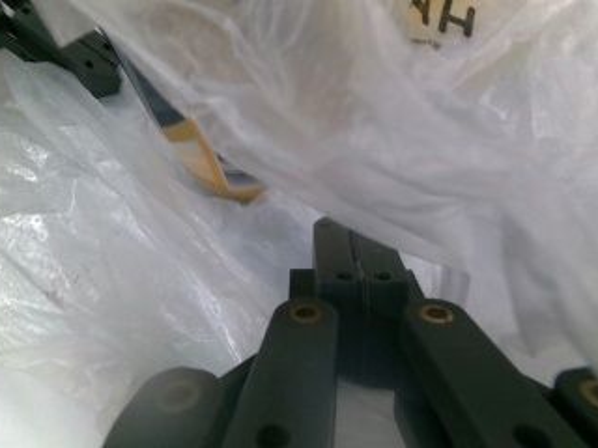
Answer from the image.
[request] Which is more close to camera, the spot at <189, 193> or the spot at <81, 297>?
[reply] The spot at <81, 297>.
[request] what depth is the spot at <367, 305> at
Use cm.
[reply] 8.0cm.
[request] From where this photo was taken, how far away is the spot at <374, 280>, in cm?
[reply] 7.9cm.
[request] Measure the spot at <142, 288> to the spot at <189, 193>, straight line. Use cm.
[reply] 4.1cm.
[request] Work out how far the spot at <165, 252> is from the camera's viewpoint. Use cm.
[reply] 13.6cm.
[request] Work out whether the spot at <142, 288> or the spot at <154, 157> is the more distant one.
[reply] The spot at <154, 157>.
